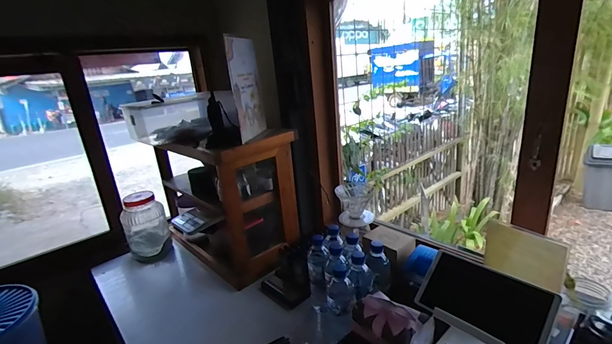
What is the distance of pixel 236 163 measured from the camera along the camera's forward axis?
92.9 cm

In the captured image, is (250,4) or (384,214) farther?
(384,214)

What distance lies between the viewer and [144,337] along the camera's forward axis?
0.90 m

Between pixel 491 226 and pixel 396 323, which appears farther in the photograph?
pixel 491 226

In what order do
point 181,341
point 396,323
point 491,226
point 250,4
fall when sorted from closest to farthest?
point 396,323 < point 491,226 < point 181,341 < point 250,4

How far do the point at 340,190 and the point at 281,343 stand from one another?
1.403ft

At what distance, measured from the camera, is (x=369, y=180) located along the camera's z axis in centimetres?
246.2

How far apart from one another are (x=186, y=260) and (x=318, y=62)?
2.895 feet

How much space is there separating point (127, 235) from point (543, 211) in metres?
1.33

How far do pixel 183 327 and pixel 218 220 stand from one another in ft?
1.08

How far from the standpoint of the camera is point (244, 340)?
36.27 inches

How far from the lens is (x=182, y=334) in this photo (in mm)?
932

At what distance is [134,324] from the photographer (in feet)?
3.02

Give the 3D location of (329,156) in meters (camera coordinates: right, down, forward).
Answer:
(0.087, -0.059, 1.191)

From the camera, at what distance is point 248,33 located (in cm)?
150.1

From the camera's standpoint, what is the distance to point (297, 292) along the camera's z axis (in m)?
0.94

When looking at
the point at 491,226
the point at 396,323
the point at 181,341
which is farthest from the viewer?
the point at 181,341

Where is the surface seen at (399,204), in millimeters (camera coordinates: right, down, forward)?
(828, 290, 2825)

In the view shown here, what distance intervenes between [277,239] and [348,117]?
1876mm

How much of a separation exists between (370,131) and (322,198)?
153.9cm

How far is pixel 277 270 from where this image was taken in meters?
1.05

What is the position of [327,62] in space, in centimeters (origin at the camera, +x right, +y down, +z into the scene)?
(7.2, -37.3, 109.2)

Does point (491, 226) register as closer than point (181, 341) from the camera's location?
Yes
